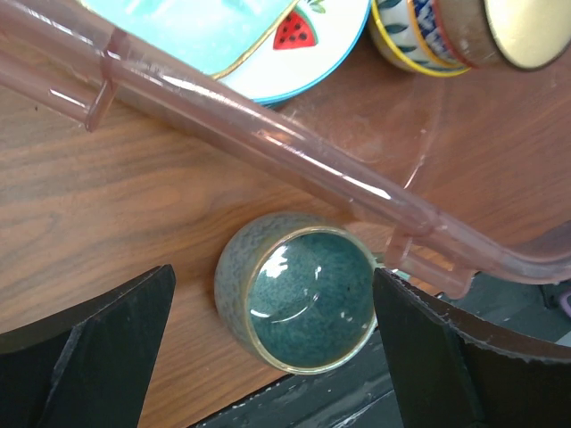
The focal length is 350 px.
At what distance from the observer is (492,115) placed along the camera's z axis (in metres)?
0.38

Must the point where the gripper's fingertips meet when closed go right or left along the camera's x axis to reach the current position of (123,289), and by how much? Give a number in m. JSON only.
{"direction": "left", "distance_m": 0.045}

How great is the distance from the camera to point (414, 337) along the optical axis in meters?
0.10

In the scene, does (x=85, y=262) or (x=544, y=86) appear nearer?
(x=85, y=262)

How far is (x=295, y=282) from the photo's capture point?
286 millimetres

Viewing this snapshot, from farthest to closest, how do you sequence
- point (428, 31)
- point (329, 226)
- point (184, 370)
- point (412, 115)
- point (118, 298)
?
point (412, 115) > point (184, 370) > point (428, 31) > point (329, 226) > point (118, 298)

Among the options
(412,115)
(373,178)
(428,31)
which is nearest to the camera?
(373,178)

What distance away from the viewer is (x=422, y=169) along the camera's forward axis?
0.34 meters

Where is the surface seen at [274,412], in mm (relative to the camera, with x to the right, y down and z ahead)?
(-14, 164, 290)

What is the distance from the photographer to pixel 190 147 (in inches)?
10.36

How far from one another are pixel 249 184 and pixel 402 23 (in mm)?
163

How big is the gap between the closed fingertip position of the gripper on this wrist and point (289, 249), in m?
0.13

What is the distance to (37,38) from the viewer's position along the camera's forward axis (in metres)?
0.10

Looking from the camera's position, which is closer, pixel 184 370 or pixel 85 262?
pixel 85 262

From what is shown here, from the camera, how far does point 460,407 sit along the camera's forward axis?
0.237ft

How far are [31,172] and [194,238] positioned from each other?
0.11 meters

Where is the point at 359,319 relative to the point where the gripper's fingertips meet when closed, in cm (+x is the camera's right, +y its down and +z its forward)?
(5.6, 4.6, 9.1)

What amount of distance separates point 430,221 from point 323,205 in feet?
0.53

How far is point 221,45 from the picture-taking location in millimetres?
211

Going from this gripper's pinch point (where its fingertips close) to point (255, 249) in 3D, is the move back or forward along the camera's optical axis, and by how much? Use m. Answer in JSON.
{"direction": "forward", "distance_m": 0.059}

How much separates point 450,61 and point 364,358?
260 mm

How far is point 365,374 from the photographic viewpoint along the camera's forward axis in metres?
0.32

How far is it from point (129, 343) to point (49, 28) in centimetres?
9.5

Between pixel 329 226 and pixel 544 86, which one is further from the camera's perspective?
pixel 544 86

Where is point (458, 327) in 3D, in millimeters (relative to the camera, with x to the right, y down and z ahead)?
(39, 26, 81)

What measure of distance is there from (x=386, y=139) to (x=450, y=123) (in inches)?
3.25

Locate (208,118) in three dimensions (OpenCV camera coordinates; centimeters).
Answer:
(-2.8, -3.3, 11.8)
